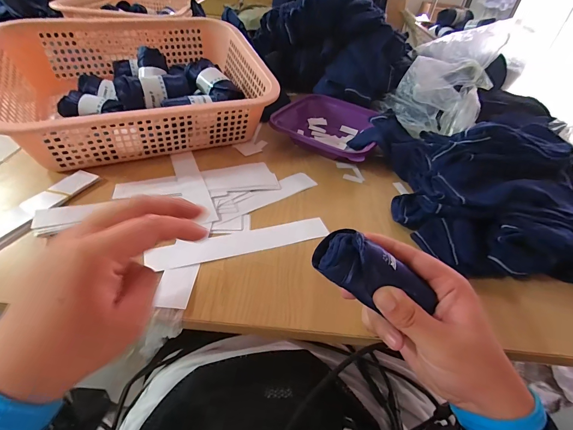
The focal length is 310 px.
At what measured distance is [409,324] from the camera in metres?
0.226

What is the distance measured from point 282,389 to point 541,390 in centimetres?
80.7

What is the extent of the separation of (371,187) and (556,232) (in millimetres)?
223

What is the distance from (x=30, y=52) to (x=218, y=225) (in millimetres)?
439

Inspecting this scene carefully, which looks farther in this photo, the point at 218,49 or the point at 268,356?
the point at 218,49

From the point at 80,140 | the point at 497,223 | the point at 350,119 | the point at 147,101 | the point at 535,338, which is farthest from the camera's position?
the point at 350,119

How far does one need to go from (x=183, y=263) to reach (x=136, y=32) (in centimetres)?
47.1

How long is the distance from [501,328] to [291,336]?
218mm

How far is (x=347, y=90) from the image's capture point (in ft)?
1.958

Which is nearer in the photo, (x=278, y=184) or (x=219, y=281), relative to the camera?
(x=219, y=281)

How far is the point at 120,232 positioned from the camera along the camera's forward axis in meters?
0.202

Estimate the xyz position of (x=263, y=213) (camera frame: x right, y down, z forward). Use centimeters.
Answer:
(-3.0, -0.2, 41.1)

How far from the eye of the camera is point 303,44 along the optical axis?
65.0cm

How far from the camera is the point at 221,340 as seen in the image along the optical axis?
1.329ft

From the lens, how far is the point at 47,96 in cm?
53.3

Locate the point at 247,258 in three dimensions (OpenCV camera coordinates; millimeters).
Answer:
(-45, 51, 354)

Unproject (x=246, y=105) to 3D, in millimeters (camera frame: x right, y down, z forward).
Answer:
(-59, -164, 457)

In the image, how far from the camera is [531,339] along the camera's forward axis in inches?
12.07

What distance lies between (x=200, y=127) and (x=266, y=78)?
0.453 ft

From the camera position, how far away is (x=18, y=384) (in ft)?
0.585

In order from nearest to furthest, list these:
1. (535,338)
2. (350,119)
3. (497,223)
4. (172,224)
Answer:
(172,224)
(535,338)
(497,223)
(350,119)

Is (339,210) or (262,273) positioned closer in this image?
(262,273)

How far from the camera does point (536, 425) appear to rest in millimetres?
220
